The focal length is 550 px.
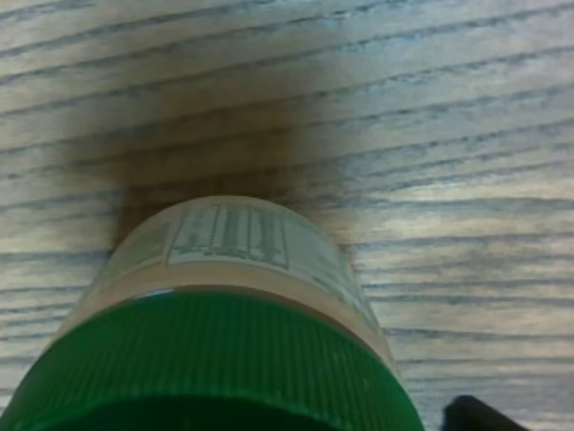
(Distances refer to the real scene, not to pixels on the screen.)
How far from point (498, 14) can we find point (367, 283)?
2.73 inches

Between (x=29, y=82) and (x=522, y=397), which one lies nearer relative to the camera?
(x=29, y=82)

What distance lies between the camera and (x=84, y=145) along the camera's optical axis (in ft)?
0.429

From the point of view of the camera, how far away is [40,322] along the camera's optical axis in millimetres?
142

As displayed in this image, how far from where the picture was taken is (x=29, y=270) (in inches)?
5.45

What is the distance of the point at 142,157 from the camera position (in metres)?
0.132

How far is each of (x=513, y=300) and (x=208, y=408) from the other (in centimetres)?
11.2

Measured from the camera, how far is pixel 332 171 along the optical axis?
136 mm

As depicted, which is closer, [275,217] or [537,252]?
[275,217]

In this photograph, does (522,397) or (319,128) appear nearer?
(319,128)

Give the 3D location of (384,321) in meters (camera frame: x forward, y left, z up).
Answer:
(0.148, -0.025, -0.028)

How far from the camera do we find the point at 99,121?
0.425 ft

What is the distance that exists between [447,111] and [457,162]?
1.3 centimetres

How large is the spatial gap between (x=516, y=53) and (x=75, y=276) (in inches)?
4.70

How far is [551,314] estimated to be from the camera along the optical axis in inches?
5.90

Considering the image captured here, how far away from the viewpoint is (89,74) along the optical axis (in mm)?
126

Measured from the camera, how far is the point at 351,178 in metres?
0.137

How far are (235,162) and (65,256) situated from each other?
0.051m

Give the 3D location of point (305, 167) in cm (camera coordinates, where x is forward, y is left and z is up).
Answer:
(13.6, -0.4, 1.1)

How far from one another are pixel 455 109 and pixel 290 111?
1.51 inches

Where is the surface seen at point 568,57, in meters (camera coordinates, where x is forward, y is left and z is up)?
(0.133, -0.063, 0.036)
